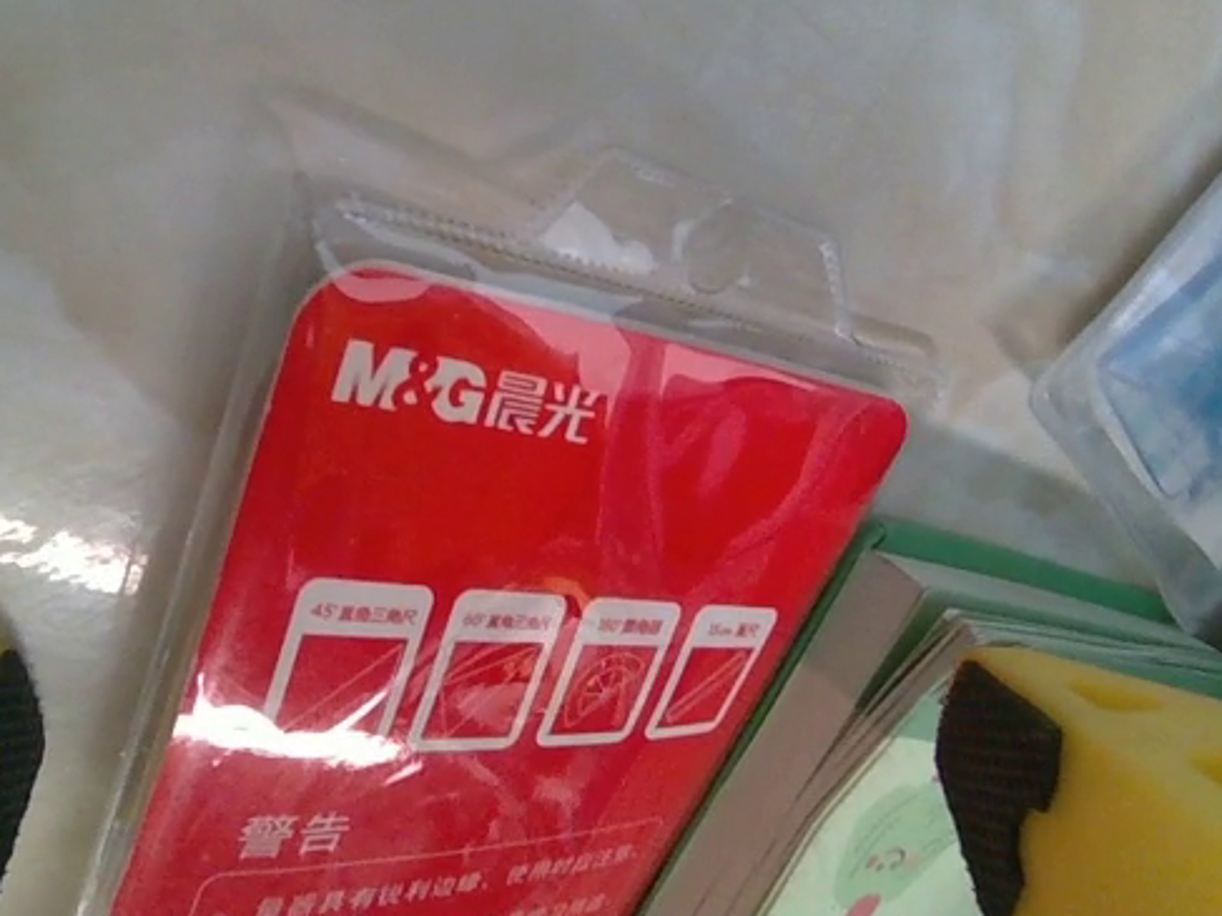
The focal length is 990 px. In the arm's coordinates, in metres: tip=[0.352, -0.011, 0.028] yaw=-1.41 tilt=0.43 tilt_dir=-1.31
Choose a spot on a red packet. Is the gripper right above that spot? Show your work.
Red packet: at (540, 535)
Where the gripper would land: (460, 651)
Gap right in the picture: about 0.009 m
Gap up in the picture: about 0.011 m
Picture right, in the arm's axes = (cos(yaw), sin(yaw)) = (cos(-1.41), sin(-1.41)) = (0.160, -0.987)
Picture up, in the arm's axes = (-sin(yaw), cos(yaw)) = (0.987, 0.160)
Move = gap right * picture right + gap up * picture up = 0.009 * (0.160, -0.987) + 0.011 * (0.987, 0.160) = (0.012, -0.007) m
Target = tip + move = (0.352, -0.011) + (0.012, -0.007) = (0.364, -0.018) m
Length of the move = sqrt(0.012^2 + (-0.007)^2) = 0.014 m
Lined up (within 0.02 m)? 0.014 < 0.02, so yes
